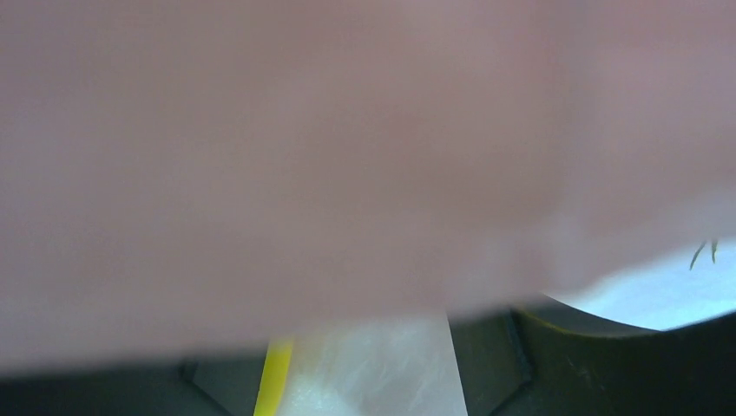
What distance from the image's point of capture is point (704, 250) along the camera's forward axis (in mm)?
178

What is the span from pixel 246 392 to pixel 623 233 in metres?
0.184

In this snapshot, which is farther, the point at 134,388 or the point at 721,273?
the point at 721,273

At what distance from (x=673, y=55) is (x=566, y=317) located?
18.7cm

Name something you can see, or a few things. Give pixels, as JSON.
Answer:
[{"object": "yellow banana", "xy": [278, 380]}]

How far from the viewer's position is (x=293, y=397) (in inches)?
6.71

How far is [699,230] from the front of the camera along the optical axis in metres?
0.180

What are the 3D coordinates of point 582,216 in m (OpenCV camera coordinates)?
(0.110, 0.004, 0.188)

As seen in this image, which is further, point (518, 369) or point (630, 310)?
point (630, 310)

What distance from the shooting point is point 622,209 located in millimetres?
187

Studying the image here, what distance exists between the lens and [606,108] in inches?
7.46

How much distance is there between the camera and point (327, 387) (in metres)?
0.171

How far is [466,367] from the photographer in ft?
0.366

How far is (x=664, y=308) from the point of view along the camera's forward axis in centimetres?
17.5

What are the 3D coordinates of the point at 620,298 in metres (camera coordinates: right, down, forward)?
(0.121, 0.043, 0.176)

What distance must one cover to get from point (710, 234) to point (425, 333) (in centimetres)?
14.5

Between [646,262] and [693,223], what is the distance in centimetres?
3.0
